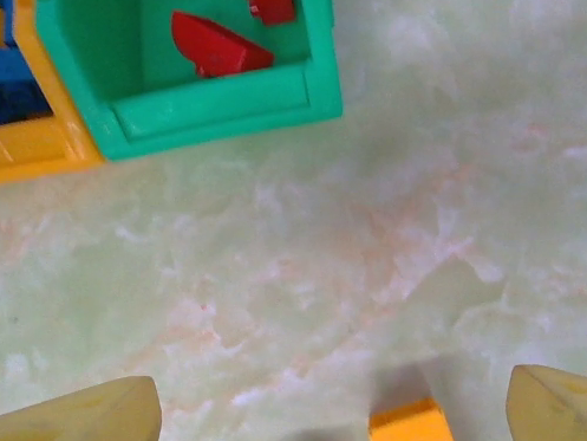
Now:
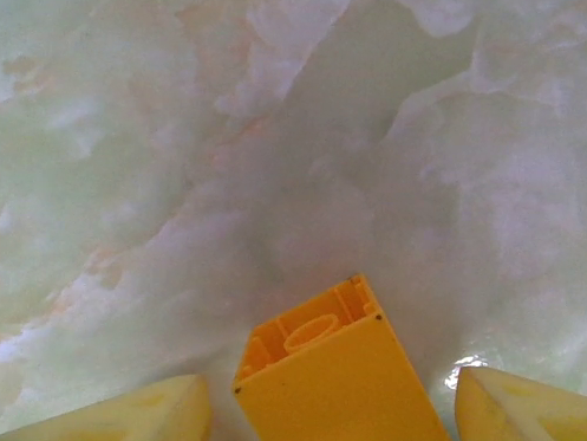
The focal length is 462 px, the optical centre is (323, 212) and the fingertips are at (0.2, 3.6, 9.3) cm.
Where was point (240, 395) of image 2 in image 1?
[371, 436]
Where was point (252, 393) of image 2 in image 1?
[376, 436]
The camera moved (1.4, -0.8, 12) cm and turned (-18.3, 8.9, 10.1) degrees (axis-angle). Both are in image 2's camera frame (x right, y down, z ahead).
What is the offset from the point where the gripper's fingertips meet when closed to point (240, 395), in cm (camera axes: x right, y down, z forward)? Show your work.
Match in image 1: (371, 436)
Lens distortion: small
Without the rotation = (371, 436) rotated by (18.3, -8.9, -10.1) degrees = (320, 268)
Parallax in y = 268 - 395 = -127 px
Pixels from centre = 268 - 212 = 56 px
Depth = (focal length * move down - pixels from centre * move ahead) / parallax = (462 * (-0.8) - 56 * 12) / (-127) = (-369.6 - 672) / (-127) = -1041.6 / (-127) = 8.2 cm
Right of the camera = (x - centre x) * depth / focal length = (240 - 323) * 8.2 / 462 = -1.5 cm
Down from the camera = (y - centre y) * depth / focal length = (395 - 212) * 8.2 / 462 = 3.2 cm
From the fingertips = (right, down, depth) - fingertips = (-1.5, 3.2, 8.2) - (0.2, 3.6, 9.3) = (-1.7, -0.4, -1.1) cm
Is that point where the fingertips would close? yes
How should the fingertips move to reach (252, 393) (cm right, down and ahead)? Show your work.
Match in image 1: (376, 436)
Lens distortion: small
Without the rotation = (376, 436) rotated by (18.3, -8.9, -10.1) degrees = (325, 267)
Parallax in y = 267 - 393 = -126 px
Pixels from centre = 267 - 212 = 55 px
Depth = (focal length * move down - pixels from centre * move ahead) / parallax = (462 * (-0.8) - 55 * 12) / (-126) = (-369.6 - 660) / (-126) = -1029.6 / (-126) = 8.2 cm
Right of the camera = (x - centre x) * depth / focal length = (252 - 323) * 8.2 / 462 = -1.3 cm
Down from the camera = (y - centre y) * depth / focal length = (393 - 212) * 8.2 / 462 = 3.2 cm
From the fingertips = (right, down, depth) - fingertips = (-1.3, 3.2, 8.2) - (0.2, 3.6, 9.3) = (-1.5, -0.4, -1.1) cm
Is that point where the fingertips would close? yes
